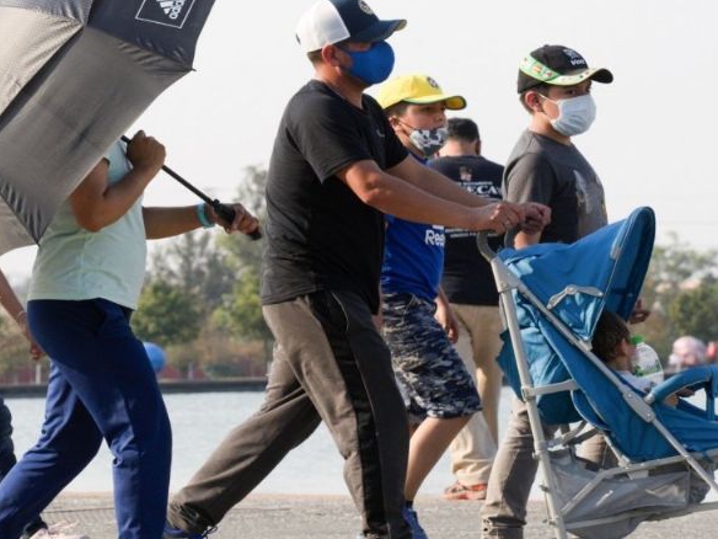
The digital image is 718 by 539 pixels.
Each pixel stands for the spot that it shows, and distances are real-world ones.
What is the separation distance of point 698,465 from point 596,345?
2.41ft

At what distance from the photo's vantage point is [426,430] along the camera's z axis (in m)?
13.1

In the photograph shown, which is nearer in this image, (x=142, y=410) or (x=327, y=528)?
(x=142, y=410)

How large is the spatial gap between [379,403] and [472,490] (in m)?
7.66

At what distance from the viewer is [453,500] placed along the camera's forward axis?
1877cm

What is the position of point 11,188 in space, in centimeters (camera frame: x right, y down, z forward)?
(-89, -21, 994)

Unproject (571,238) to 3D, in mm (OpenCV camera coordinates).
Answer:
(714, -105, 13011)

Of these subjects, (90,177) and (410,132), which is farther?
(410,132)

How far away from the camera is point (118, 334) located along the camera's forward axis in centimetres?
1039

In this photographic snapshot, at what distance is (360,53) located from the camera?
1137 cm

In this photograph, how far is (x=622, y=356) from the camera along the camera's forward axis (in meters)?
11.7

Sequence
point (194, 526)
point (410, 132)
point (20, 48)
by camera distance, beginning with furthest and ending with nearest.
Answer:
point (410, 132) → point (194, 526) → point (20, 48)

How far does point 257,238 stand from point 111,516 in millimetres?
6251

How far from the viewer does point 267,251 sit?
1162 cm

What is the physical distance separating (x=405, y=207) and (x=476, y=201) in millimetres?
785

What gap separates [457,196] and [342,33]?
79 centimetres

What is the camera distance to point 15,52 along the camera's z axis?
1012cm

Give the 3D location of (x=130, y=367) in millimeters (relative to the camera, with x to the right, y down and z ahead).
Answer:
(-608, 261, 10302)

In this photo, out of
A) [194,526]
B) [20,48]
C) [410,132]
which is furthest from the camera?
[410,132]

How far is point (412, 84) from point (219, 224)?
3549mm

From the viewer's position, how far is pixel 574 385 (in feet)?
37.7

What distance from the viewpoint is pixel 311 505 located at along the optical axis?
1837 cm
